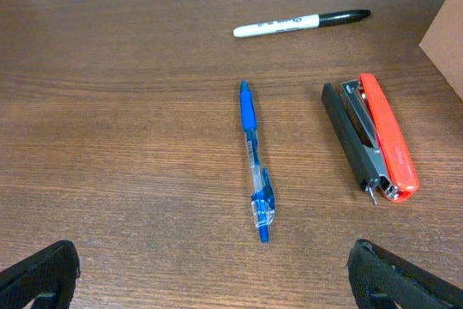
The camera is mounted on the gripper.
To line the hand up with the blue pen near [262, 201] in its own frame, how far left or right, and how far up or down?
right: 0.032 m; down: 0.041 m
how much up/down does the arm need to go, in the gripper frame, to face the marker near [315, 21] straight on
up: 0.071 m
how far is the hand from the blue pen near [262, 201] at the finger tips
0.103 m
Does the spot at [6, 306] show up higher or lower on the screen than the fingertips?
lower
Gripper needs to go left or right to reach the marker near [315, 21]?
right
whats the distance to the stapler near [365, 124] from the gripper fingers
0.162 m
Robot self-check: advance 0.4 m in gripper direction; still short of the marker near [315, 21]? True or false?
false
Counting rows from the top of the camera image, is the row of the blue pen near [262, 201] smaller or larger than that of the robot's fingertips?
smaller
